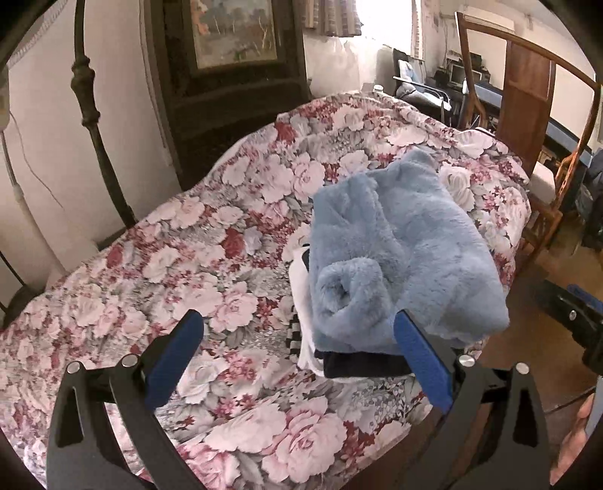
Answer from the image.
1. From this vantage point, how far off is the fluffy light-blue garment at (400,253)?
Roughly 7.4 inches.
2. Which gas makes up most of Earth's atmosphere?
Nitrogen makes up most of it, at about 78 percent.
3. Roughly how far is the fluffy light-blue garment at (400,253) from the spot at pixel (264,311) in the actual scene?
I get 11.8 inches.
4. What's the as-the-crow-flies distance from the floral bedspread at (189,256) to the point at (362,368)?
Close to 17.5 inches.
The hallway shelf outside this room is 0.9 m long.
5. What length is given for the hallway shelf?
The hallway shelf is given as 0.9 m long.
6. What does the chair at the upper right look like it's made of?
It looks like it's made of brown wood.
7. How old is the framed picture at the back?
I can't tell its age from a photo.
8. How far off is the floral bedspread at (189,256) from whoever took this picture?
Close to 19.4 inches.
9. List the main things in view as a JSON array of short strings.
["floral bedspread", "folded fluffy blue fabric", "stack of folded clothes", "wooden chair", "framed picture", "dark metal post", "curtain", "gripper fingers"]
